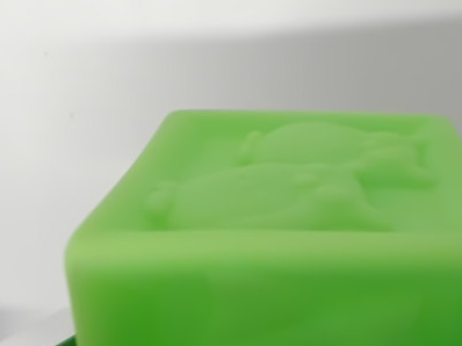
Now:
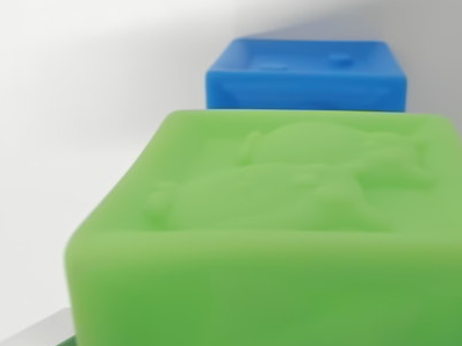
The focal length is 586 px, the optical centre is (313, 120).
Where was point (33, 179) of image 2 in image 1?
out of view
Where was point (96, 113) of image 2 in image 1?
out of view
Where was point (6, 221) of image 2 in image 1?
out of view
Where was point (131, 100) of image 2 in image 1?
out of view
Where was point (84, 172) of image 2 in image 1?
out of view
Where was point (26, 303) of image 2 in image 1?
out of view
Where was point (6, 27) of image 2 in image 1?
out of view
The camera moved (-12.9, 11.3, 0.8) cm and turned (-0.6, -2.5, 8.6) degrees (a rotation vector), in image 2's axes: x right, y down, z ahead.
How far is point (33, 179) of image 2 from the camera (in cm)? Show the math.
Match in image 1: out of view, so can't triangulate
Estimated depth: about 22.1 cm
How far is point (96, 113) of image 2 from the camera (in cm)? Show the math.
Match in image 1: out of view, so can't triangulate
Estimated depth: about 21.3 cm
